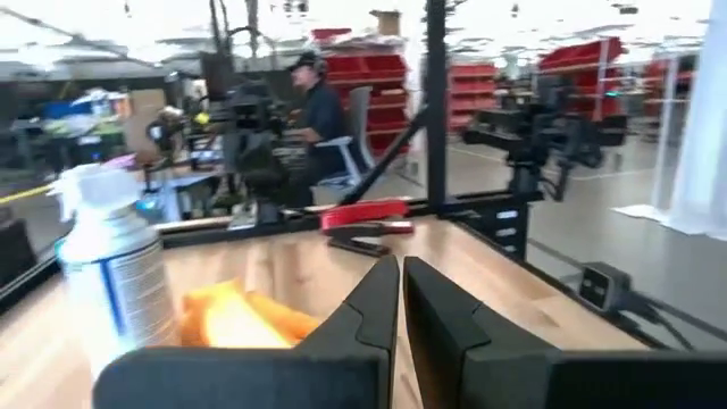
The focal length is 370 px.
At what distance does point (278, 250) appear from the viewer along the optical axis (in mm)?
665

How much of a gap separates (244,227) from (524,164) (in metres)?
0.649

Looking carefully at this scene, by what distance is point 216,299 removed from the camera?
35.6 centimetres

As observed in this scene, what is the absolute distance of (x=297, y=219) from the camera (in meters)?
0.762

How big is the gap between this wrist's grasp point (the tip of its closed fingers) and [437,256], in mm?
521

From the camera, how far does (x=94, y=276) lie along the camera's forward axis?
0.265 metres

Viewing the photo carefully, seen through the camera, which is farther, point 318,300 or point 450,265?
point 450,265

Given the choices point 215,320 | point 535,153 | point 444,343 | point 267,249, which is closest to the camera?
point 444,343

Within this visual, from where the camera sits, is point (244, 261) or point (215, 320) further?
point (244, 261)

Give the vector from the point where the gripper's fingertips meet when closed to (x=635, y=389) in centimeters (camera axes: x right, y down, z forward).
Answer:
(1.6, -0.1, -7.4)

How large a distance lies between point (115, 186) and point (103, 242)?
4.3 centimetres

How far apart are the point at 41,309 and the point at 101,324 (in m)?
0.333

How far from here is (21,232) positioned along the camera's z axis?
2315mm

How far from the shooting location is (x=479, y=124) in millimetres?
1008

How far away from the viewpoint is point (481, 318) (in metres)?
0.067

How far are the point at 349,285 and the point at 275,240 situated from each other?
0.801 ft

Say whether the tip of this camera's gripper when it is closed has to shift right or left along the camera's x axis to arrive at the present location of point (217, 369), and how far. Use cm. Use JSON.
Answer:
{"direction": "left", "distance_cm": 2.5}

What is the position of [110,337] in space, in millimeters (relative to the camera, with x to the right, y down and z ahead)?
(-197, 101, 282)

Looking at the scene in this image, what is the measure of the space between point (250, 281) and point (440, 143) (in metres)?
0.471

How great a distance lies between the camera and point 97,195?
0.269m

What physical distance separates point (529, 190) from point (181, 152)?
187.2 cm

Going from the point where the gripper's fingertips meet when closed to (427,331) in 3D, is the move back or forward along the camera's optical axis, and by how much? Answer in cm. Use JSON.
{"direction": "back", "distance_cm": 3.2}

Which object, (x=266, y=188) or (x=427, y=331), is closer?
(x=427, y=331)

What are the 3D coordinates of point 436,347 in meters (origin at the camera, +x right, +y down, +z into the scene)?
(0.014, 0.027, 0.071)

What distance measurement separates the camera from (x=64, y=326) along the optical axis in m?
0.458

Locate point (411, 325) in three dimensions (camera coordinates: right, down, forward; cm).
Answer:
(1.1, 2.9, 9.2)

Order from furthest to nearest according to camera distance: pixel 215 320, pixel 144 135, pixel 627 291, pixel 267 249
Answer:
1. pixel 144 135
2. pixel 267 249
3. pixel 627 291
4. pixel 215 320
